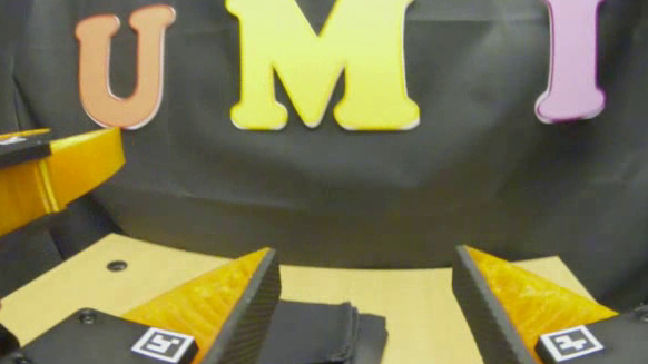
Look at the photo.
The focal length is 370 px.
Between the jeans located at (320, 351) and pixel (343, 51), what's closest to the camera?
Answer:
the jeans located at (320, 351)
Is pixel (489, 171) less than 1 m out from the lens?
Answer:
yes
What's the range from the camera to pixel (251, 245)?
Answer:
~0.813 m
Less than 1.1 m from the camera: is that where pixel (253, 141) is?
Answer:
yes
